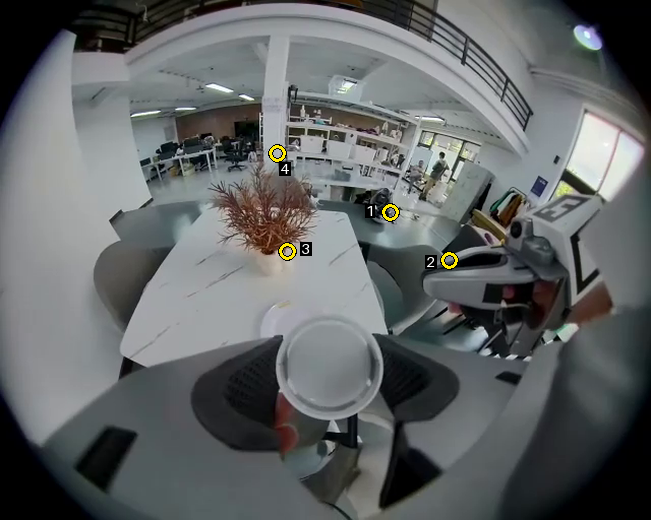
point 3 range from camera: 0.4 meters
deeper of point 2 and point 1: Point 1
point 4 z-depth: 1.8 meters
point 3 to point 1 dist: 2.6 meters
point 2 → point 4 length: 2.3 meters
